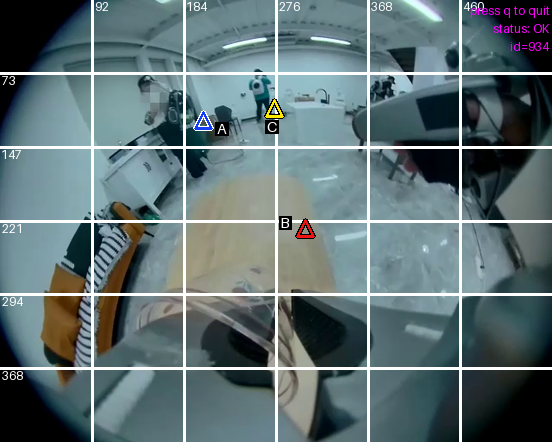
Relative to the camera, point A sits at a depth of 7.8 feet.
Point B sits 1.3 feet from the camera.
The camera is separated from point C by 12.2 feet.
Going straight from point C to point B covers 17.5 feet.
